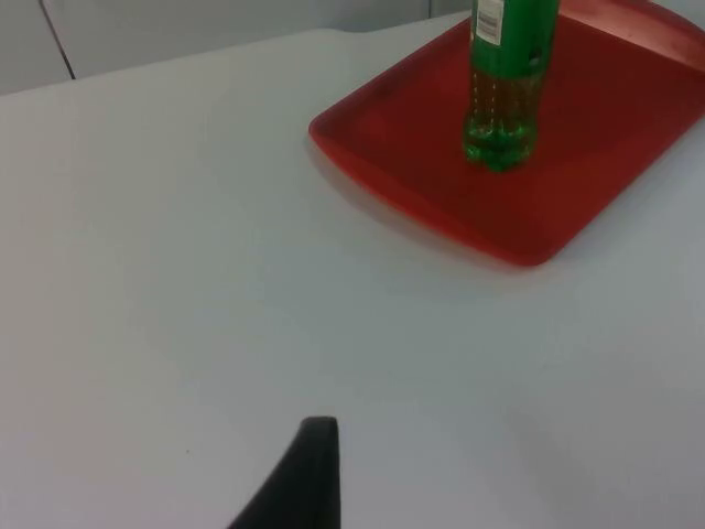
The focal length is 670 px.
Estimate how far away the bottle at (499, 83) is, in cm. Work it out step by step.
Actual size: about 5.4 cm
Opposite edges: (470, 81), (541, 86)
Size in the image = sqrt((541 - 470)^2 + (86 - 81)^2) = 71 px
Distance = focal length * actual size / size in the image = 670 * 5.4 / 71 = 51.0 cm
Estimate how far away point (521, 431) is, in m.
0.43
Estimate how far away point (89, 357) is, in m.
0.48
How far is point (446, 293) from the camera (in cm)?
50.2
